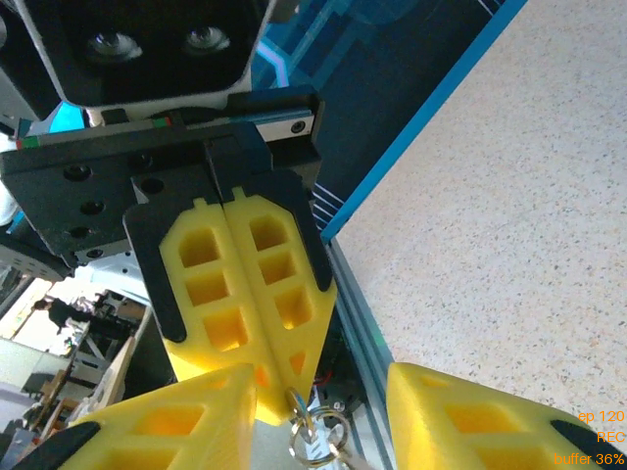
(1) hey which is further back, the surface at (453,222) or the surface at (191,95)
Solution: The surface at (453,222) lies farther out.
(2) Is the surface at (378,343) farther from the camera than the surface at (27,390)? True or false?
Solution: False
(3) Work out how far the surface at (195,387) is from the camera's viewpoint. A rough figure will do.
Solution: I'd say 77 mm.
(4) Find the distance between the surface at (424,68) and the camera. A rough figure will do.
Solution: 699 mm, roughly.
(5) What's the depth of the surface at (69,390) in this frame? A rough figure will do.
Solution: Its depth is about 3766 mm.
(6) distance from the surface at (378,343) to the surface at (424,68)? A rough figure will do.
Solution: I get 509 mm.
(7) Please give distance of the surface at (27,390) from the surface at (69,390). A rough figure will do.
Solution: Estimated: 371 mm.
